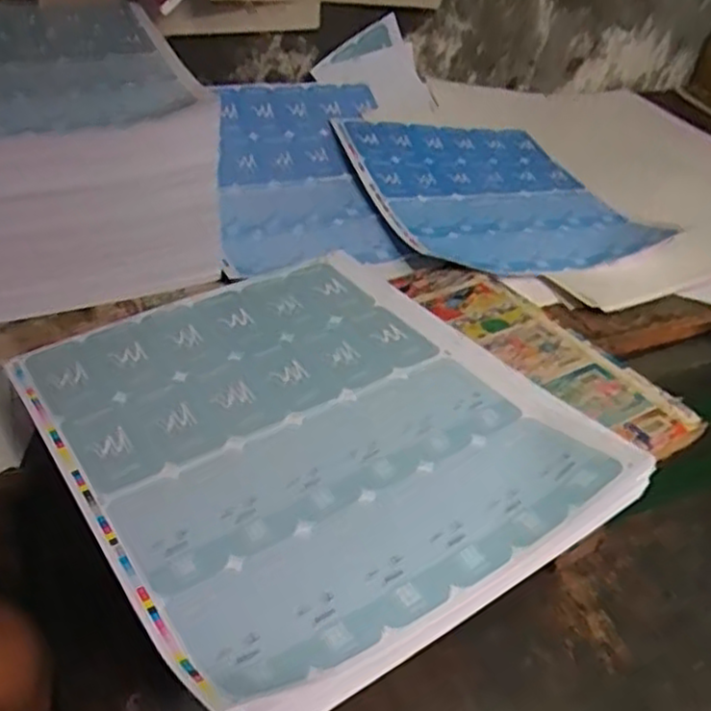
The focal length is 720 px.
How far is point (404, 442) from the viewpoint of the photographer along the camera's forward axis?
0.574 metres

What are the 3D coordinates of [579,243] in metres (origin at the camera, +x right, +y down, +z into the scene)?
(0.279, -0.140, 0.945)

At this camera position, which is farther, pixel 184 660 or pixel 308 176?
pixel 308 176

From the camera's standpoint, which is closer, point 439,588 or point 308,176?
point 439,588

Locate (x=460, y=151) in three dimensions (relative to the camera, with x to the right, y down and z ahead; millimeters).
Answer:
(153, -302, 1097)

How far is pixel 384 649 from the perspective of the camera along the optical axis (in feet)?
1.448

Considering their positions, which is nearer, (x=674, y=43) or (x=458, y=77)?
(x=458, y=77)

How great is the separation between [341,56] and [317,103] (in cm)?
9.4

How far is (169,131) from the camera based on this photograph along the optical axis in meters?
0.713

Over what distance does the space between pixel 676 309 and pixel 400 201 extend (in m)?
0.359

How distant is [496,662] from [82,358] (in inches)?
17.37

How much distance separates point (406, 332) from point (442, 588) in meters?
0.277

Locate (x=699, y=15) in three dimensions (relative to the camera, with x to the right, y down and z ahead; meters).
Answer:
(0.626, -0.622, 1.406)

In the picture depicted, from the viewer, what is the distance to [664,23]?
4.507ft

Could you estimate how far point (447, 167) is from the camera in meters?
1.057

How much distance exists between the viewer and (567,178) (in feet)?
3.618

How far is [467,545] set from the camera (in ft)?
1.640

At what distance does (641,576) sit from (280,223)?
1.876 feet

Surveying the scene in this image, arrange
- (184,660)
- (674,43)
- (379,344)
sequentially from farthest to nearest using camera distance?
(674,43)
(379,344)
(184,660)

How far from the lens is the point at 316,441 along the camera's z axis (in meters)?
0.566

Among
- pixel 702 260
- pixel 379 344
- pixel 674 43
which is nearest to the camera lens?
pixel 379 344

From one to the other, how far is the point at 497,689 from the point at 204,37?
0.893m

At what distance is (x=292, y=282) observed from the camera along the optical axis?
0.747 m
